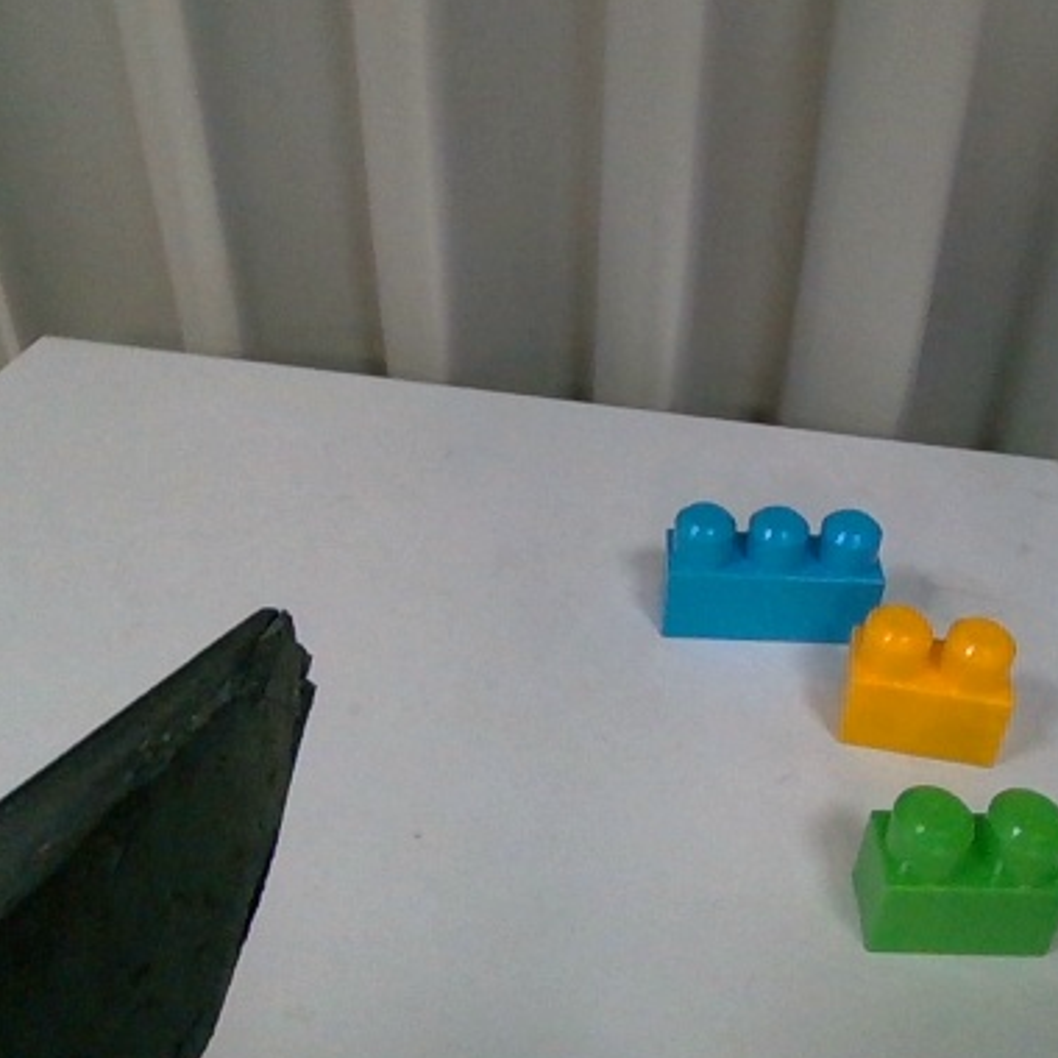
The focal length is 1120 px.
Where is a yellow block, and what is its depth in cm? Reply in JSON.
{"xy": [928, 683], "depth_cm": 43.9}
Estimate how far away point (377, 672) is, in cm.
48.4
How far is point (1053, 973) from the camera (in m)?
0.380
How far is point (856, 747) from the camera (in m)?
0.461
